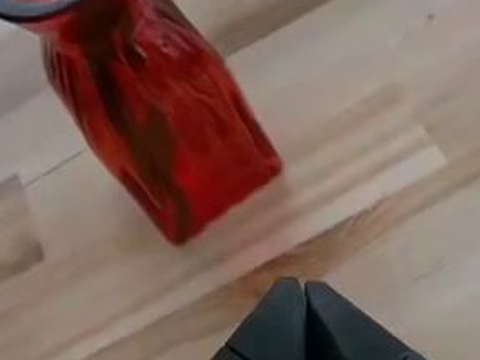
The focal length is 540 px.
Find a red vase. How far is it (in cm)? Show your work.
Position in the image: (137, 72)
Edge pixels: (63, 101), (181, 15)
Size in pixels = sqrt((181 - 63)^2 + (101 - 15)^2) = 146 px
True size: about 3.9 cm
Distance from the camera = focal length * true size / size in pixels = 540 * 3.9 / 146 = 14.4 cm
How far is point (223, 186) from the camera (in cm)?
19.2
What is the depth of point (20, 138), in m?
0.24
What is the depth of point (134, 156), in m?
0.16
